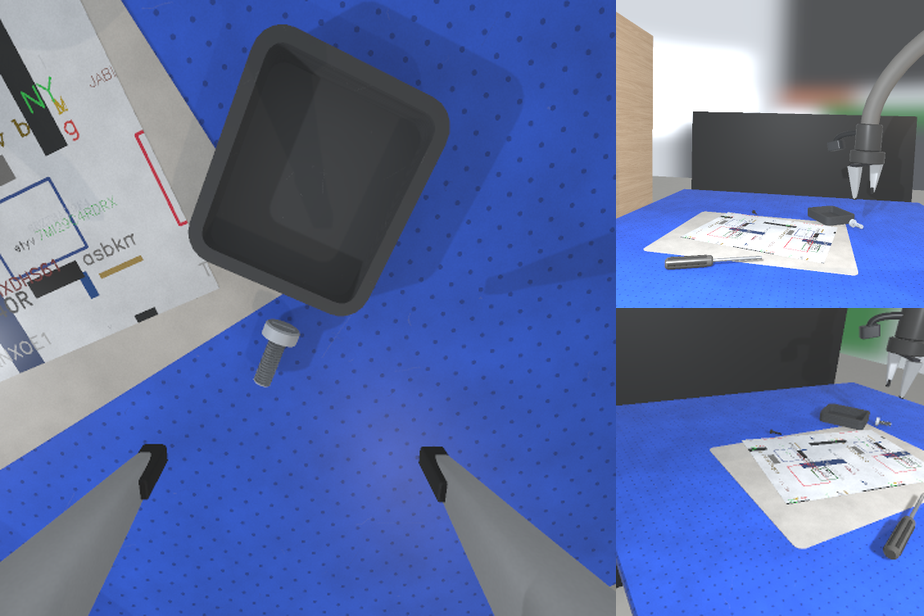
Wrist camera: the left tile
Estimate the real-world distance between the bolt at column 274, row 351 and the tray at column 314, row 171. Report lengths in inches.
3.6

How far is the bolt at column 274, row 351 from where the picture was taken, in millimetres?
178

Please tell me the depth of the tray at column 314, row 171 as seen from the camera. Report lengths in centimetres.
16.8

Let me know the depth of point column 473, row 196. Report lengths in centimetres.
17.7

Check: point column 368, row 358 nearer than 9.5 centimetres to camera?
No

